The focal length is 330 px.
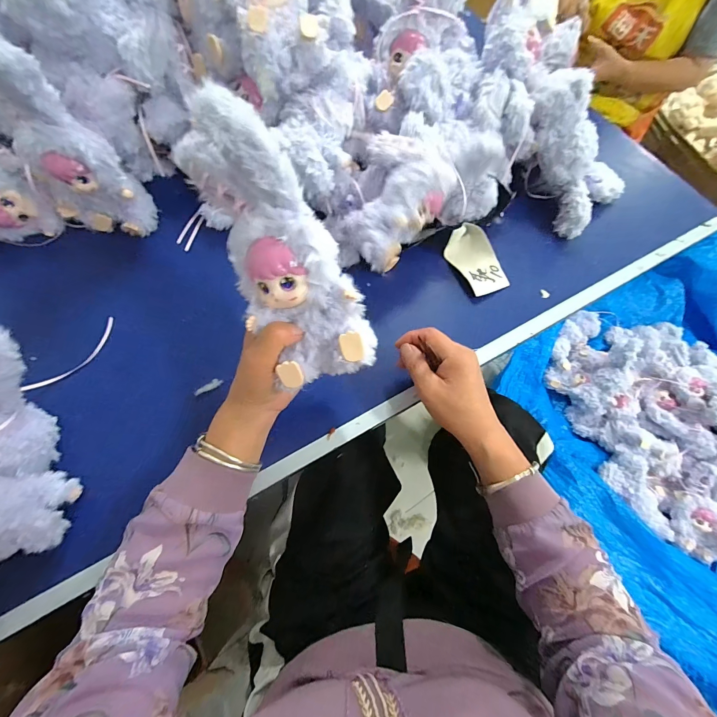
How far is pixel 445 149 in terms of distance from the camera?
0.416 m

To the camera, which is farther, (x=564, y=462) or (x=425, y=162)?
(x=564, y=462)

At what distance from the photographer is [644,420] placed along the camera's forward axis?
88.4 cm

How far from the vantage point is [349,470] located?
0.449 metres

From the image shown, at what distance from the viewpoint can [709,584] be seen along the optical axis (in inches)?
29.01

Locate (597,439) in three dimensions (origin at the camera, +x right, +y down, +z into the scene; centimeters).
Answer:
(63.2, 21.4, 87.9)

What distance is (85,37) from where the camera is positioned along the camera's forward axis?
1.212 ft

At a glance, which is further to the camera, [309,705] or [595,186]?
[595,186]

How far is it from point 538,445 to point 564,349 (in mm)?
619

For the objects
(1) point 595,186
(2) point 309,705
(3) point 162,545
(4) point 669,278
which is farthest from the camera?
(4) point 669,278

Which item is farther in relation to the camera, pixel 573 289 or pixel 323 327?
pixel 573 289

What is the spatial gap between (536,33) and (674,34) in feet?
2.114

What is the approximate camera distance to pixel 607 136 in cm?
61.1

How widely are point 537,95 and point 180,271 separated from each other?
548 mm

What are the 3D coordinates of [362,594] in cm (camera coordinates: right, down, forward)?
(0.5, 29.2, 41.1)

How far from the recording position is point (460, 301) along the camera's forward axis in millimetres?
453

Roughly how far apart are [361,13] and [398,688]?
0.799 meters

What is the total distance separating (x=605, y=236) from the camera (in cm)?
52.5

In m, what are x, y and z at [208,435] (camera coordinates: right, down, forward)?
(-0.143, 0.074, 0.316)

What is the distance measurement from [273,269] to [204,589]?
0.291 m

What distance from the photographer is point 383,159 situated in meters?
0.413

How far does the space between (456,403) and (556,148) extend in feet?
1.351

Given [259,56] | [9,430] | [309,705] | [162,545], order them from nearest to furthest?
[309,705] → [162,545] → [9,430] → [259,56]
